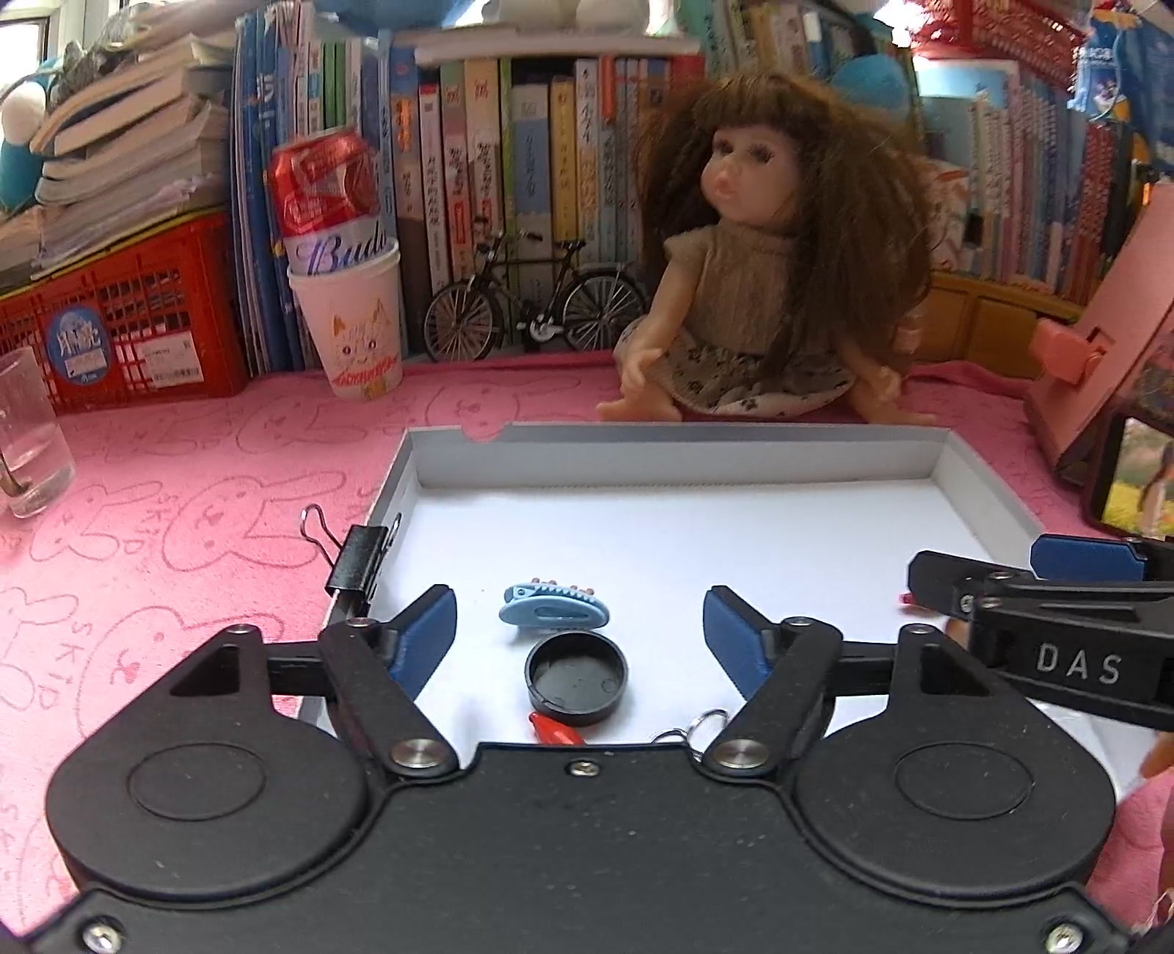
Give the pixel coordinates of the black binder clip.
(358,558)

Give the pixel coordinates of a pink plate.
Not visible.

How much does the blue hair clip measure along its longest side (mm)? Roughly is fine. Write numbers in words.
Thirty-seven millimetres.

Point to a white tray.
(683,470)

